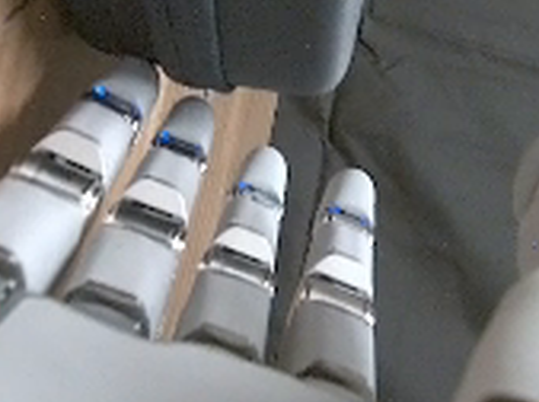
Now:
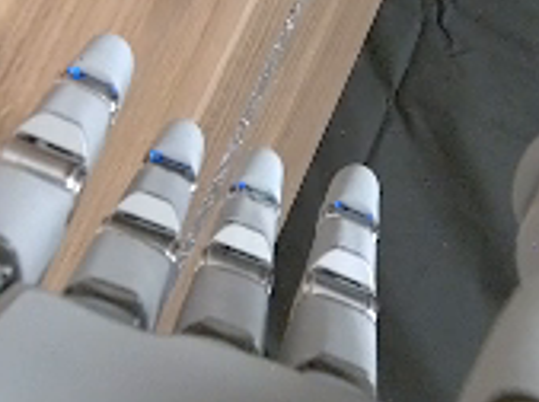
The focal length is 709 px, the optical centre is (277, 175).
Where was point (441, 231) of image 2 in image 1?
[412, 271]
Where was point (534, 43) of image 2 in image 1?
[465, 38]
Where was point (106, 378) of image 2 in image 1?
moved
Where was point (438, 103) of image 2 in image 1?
[378, 128]
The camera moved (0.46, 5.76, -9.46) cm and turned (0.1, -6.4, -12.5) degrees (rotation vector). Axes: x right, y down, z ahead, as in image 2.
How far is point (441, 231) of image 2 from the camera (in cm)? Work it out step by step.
In image 1: (412, 271)
Lens distortion: small, but non-square pixels can throw off triangulation
Depth by eye: about 68.7 cm
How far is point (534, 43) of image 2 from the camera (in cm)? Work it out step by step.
In image 1: (465, 38)
Lens distortion: small, but non-square pixels can throw off triangulation
Depth by eye: about 73.7 cm
